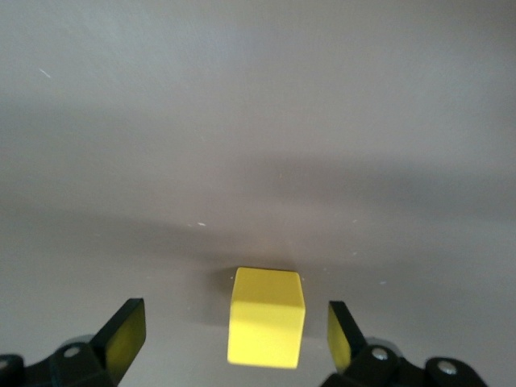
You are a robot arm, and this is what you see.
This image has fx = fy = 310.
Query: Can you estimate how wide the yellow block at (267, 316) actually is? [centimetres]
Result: ~4.8 centimetres
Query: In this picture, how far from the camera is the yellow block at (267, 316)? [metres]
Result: ~0.202 metres
